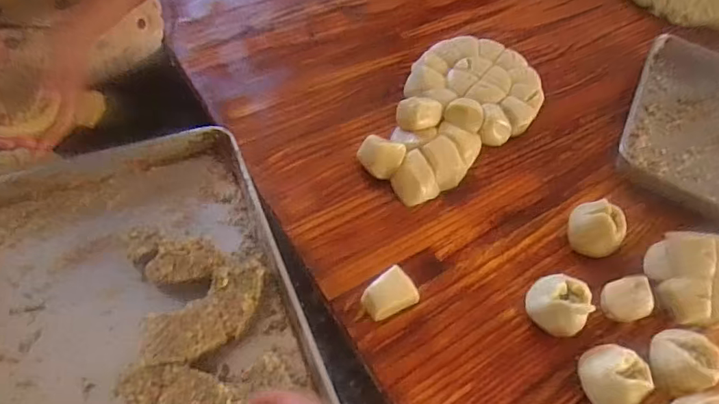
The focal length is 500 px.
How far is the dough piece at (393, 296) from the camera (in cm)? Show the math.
Edge pixels: (365, 311), (412, 280)
Actual span ≈ 7.0 cm
Span in the image = √((412 - 365)² + (311 - 280)²) = 56 px
Distance from the camera = focal length × actual span / span in the image = 500 × 7.0 / 56 = 62.5 cm
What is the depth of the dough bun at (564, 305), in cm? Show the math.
Edge pixels: (524, 306), (595, 306)
Actual span ≈ 9.0 cm
Span in the image = 595 - 524 = 71 px
Distance from the camera = focal length × actual span / span in the image = 500 × 9.0 / 71 = 63.4 cm
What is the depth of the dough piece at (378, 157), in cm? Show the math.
Edge pixels: (359, 146), (400, 166)
Actual span ≈ 6.7 cm
Span in the image = √((400 - 359)² + (166 - 146)²) = 46 px
Distance from the camera = focal length × actual span / span in the image = 500 × 6.7 / 46 = 72.8 cm
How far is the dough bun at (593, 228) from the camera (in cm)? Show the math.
Edge pixels: (567, 228), (627, 228)
Actual span ≈ 8.6 cm
Span in the image = 627 - 567 = 60 px
Distance from the camera = focal length × actual span / span in the image = 500 × 8.6 / 60 = 71.7 cm
